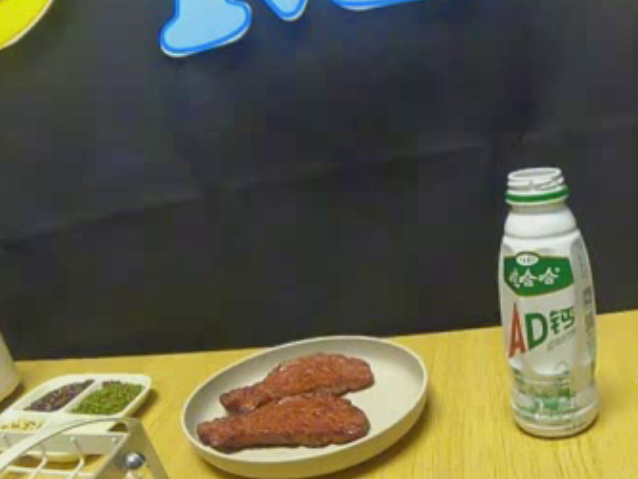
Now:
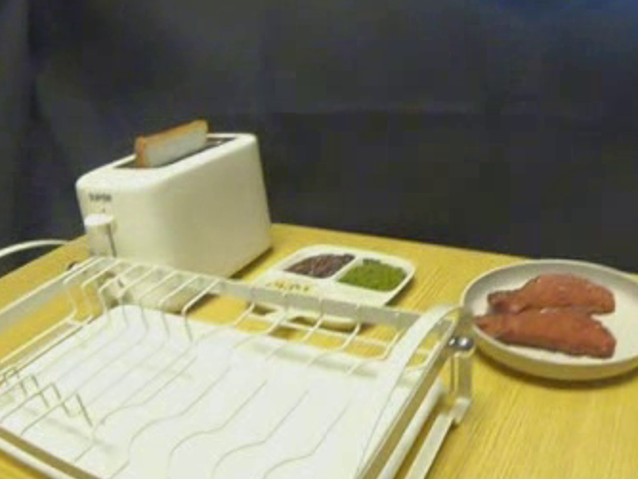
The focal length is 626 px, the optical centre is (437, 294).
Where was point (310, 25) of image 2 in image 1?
[15, 135]
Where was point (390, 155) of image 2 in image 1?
[115, 258]
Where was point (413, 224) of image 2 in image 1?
[162, 333]
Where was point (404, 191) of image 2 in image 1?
[139, 295]
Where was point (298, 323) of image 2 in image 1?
[23, 464]
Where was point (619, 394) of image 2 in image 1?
out of view
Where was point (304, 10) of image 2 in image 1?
[8, 119]
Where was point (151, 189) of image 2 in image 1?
out of view
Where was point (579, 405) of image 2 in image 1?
out of view
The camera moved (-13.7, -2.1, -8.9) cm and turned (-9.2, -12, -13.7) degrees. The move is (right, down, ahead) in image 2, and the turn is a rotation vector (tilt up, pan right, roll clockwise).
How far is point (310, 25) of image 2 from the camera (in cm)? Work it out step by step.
Match in image 1: (15, 135)
Lens distortion: too large to triangulate
Estimated depth ≈ 74.3 cm
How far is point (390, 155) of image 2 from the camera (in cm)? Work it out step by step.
Match in image 1: (115, 258)
Lens distortion: too large to triangulate
Estimated depth ≈ 79.0 cm
